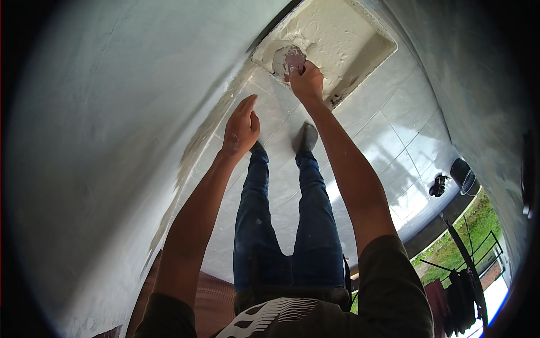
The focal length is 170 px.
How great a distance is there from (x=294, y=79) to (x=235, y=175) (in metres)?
0.950

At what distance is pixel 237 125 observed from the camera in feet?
1.162

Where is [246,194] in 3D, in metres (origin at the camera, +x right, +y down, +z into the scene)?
(-0.091, 0.084, 0.682)

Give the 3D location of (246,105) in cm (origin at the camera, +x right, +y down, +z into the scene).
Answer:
(-5.2, -15.0, 36.1)

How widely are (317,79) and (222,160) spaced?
10.25 inches

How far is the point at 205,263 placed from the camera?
2.050 metres

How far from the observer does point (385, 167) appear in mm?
1114

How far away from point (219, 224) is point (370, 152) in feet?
4.506

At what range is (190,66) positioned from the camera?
20.4cm

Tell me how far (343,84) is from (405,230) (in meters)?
1.927

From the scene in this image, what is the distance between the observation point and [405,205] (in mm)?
1988

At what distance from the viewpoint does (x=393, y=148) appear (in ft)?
3.305

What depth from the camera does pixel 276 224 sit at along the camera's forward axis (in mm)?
1440

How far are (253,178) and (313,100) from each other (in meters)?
0.536

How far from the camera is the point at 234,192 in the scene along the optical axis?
128.1cm

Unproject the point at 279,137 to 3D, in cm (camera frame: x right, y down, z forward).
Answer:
(6.0, -22.0, 103.6)

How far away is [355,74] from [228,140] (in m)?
0.409

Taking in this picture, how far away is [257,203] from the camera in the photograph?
0.644 metres
